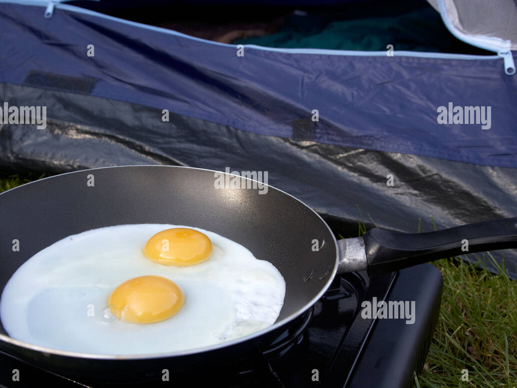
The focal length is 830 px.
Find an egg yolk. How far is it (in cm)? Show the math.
Position in the image: (145, 299)
Endpoints: (108, 303), (184, 296)
Size in the image = sqrt((184 - 108)^2 + (303 - 296)^2) = 76 px
Actual size ≈ 4.6 cm
Distance from the camera = focal length * actual size / size in the image = 830 * 4.6 / 76 = 50.2 cm
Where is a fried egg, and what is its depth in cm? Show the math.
Position in the image: (139, 292)
Endpoints: (1, 298), (284, 284)
Size in the image = sqrt((284 - 1)^2 + (298 - 284)^2) = 283 px
Actual size ≈ 18.1 cm
Distance from the camera = focal length * actual size / size in the image = 830 * 18.1 / 283 = 53.1 cm
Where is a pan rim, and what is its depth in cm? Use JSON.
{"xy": [134, 356], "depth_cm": 41.7}
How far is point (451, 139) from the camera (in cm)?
75.0
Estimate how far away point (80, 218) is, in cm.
61.0
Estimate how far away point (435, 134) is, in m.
0.755
